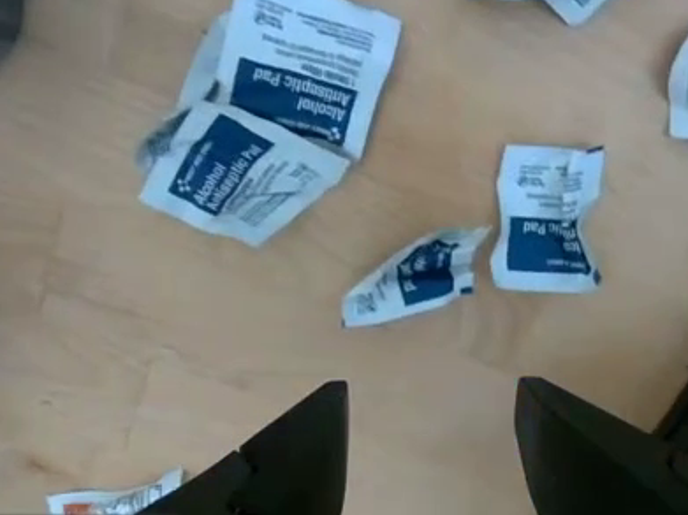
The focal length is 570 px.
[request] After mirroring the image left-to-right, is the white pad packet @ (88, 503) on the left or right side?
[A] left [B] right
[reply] [B] right
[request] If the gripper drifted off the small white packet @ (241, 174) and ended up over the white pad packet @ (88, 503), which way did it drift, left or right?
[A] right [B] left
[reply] [B] left
